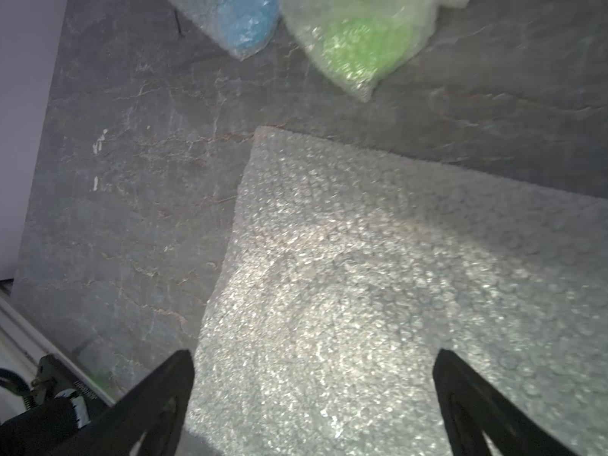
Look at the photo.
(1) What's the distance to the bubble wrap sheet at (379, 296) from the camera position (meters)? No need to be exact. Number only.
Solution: 0.21
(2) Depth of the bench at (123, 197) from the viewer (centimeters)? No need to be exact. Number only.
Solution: 34
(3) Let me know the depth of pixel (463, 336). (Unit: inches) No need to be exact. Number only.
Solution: 7
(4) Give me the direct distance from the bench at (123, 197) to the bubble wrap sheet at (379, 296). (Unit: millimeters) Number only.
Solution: 333
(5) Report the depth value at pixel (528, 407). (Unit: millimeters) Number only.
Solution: 171
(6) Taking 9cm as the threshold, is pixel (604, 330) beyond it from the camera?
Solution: Yes.
